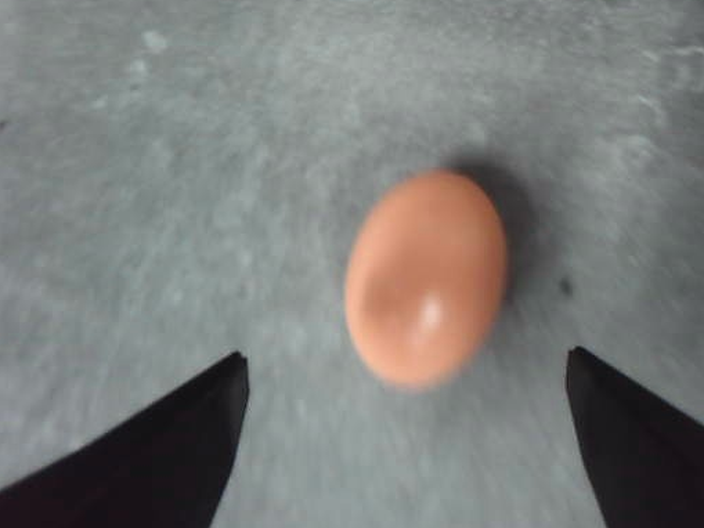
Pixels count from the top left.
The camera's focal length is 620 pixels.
Q1. will need to grip the egg at (x=425, y=285), how wide is it
Answer in cm.
A1. Just about 4.4 centimetres.

